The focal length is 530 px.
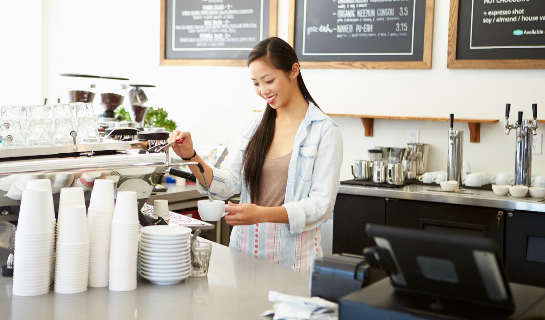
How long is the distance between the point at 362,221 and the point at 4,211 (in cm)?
200

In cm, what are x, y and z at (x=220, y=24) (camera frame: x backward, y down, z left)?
(-404, -104, 40)

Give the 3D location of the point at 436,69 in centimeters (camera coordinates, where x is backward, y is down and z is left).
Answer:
(-332, -57, -103)

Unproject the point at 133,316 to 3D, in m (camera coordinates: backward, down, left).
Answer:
(-1.29, 0.38, 0.34)

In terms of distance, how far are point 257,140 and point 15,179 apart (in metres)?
0.90

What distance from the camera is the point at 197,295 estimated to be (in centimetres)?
146

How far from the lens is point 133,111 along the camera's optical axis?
12.7 ft

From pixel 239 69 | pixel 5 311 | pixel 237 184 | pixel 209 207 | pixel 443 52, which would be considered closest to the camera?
pixel 5 311

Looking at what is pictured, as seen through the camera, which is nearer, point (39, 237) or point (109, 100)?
point (39, 237)

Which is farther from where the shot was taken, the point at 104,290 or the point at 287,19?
the point at 287,19

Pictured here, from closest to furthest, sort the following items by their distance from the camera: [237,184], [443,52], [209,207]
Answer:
[209,207]
[237,184]
[443,52]

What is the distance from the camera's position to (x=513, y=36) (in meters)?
3.10

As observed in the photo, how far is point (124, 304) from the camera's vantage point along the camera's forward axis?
138 cm

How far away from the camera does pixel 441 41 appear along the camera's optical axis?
10.8 ft

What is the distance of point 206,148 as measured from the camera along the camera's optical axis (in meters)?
3.83

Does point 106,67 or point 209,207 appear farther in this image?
point 106,67

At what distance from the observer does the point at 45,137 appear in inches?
66.8

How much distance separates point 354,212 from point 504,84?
1.18 metres

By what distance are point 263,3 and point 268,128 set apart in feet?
6.62

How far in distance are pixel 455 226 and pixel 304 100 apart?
49.2 inches

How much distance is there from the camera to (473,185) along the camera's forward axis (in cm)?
307

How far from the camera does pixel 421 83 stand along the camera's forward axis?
3.36 metres

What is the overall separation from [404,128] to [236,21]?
59.2 inches
